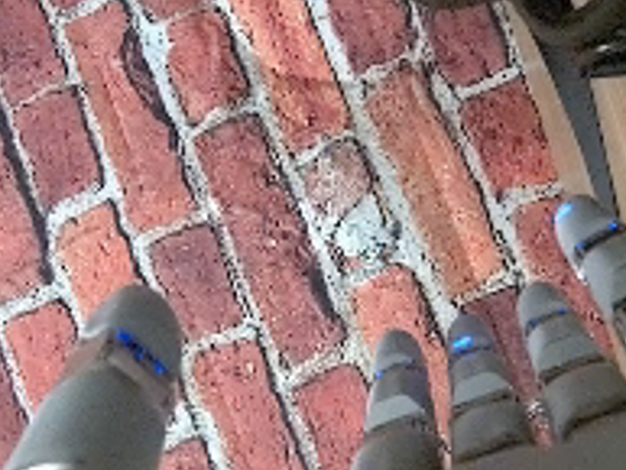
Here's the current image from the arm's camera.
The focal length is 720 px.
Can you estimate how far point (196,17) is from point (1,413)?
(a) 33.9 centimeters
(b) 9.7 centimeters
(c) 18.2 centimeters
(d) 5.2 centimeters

(a) 33.9 centimeters

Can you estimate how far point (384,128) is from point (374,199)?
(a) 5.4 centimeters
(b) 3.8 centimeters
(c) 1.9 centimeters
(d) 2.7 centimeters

(a) 5.4 centimeters

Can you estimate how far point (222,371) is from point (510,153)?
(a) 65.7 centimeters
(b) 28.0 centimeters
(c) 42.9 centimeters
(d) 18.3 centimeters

(b) 28.0 centimeters

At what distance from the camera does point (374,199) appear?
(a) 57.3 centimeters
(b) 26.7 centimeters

(a) 57.3 centimeters

